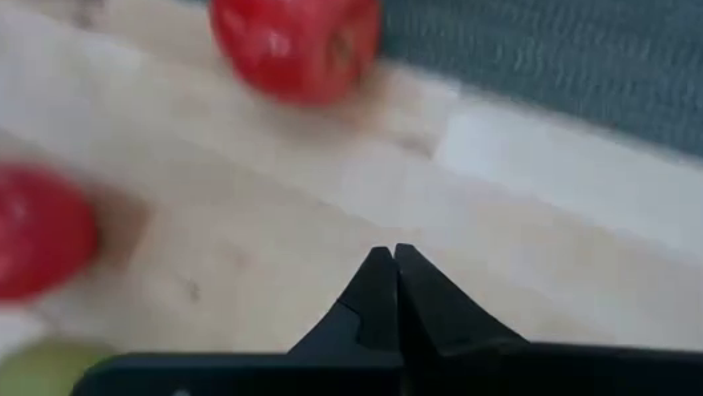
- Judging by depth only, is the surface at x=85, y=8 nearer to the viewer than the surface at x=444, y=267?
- No
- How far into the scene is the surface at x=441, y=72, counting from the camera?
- 0.239 m
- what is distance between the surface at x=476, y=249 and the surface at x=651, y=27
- 0.141 m
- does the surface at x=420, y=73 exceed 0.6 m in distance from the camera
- No
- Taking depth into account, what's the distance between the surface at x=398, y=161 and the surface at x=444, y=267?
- 0.062 m
